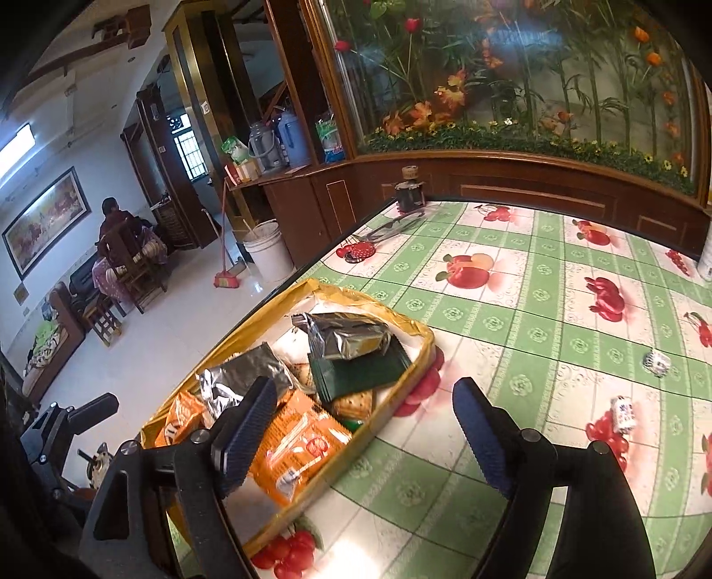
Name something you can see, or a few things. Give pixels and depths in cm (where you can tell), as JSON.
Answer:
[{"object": "white wrapped candy", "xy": [622, 414]}, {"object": "tablecloth", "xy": [525, 312], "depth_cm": 27.3}]

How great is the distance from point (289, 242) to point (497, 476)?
1.83 metres

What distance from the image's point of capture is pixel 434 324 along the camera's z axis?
298mm

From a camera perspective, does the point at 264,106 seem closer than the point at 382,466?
No

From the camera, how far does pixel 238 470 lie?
2.73 inches

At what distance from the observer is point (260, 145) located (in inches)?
52.19

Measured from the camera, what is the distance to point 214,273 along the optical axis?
2.42m

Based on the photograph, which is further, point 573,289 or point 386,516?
point 573,289

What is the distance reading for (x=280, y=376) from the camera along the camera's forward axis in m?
0.23

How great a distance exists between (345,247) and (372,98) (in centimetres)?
110.8

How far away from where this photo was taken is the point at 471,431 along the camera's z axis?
8.9cm

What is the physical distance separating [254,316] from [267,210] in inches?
73.82

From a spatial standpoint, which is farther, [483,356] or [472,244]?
[472,244]

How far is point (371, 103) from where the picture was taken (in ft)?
3.56

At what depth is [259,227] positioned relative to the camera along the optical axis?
189.7 centimetres

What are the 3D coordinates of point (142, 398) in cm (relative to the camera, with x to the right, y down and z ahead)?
(-150.6, 62.7, 134.3)

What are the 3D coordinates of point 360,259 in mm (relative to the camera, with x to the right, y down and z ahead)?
(-4, -74, 431)

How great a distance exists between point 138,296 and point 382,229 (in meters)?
3.19
